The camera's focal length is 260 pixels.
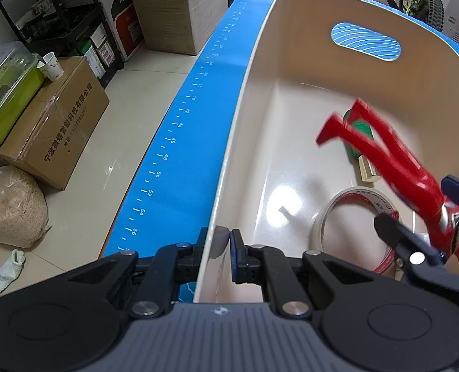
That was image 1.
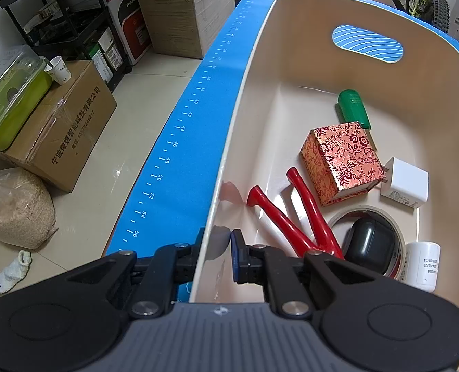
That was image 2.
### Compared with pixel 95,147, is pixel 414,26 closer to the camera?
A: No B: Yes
B

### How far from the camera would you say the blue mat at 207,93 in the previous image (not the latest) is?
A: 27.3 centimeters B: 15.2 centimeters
A

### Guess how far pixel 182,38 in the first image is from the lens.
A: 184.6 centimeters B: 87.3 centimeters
B

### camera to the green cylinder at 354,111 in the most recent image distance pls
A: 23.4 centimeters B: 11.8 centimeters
A

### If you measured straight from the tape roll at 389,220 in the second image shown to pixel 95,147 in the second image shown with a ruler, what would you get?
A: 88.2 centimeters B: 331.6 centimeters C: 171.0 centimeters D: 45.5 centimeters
A

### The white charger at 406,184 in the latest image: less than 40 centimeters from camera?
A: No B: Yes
B

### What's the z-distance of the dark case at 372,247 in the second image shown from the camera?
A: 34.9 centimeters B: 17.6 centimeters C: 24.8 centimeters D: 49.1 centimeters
B

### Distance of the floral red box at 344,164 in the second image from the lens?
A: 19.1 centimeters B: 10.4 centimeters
A

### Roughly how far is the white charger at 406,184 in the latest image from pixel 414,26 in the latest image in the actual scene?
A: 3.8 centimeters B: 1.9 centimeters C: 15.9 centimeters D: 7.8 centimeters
C

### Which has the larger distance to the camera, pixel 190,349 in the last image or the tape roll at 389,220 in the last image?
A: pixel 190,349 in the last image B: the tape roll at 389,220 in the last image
B

